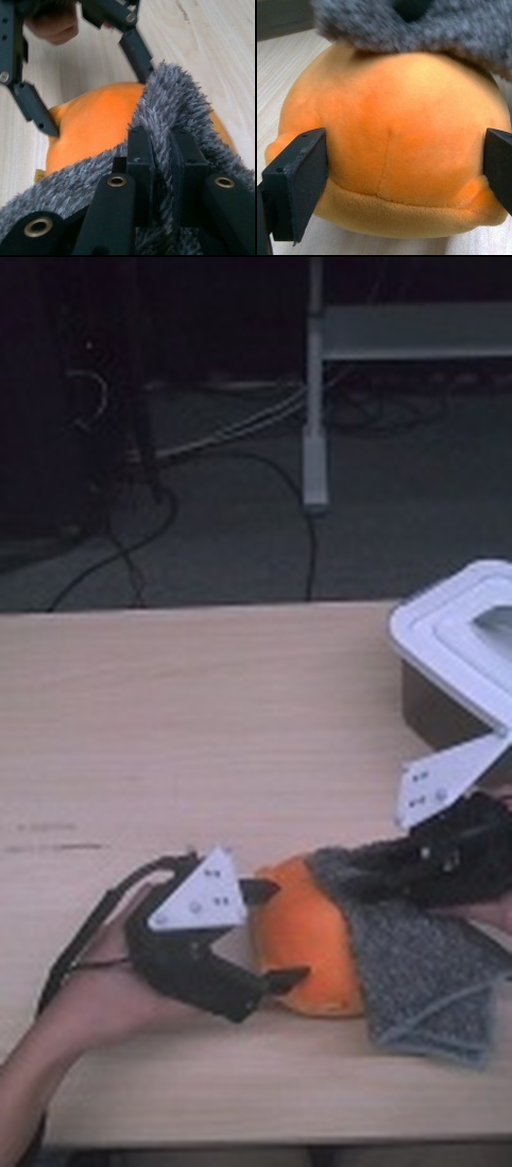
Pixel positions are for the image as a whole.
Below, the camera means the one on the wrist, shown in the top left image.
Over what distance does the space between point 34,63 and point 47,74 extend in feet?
0.093

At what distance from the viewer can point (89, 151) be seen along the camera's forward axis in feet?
0.380

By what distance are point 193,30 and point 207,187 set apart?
0.291 m

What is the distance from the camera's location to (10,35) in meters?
0.143

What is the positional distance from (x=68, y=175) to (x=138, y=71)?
9.6cm

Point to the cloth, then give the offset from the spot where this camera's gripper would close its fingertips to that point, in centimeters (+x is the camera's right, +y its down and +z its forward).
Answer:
(174, 96), offset (0.7, -1.9, -2.0)

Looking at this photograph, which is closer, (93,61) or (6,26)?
(6,26)

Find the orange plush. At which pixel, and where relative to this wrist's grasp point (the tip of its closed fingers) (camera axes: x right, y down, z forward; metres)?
[94,122], offset (-0.029, -0.009, 0.013)

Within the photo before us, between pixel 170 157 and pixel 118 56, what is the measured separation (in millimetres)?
231

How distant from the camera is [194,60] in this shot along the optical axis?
28.0 cm

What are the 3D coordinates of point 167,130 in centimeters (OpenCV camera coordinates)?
(1.5, 0.1, 8.9)

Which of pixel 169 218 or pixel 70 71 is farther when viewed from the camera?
pixel 70 71

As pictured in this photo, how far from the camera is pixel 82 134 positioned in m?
0.127

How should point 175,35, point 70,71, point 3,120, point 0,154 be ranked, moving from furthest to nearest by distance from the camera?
point 175,35, point 70,71, point 3,120, point 0,154

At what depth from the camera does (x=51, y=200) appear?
0.090 m

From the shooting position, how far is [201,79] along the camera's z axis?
10.41 inches

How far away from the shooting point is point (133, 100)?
13.4cm

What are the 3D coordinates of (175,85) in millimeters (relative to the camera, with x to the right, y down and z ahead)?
(20, -17, 93)

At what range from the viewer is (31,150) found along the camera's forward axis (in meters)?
0.233
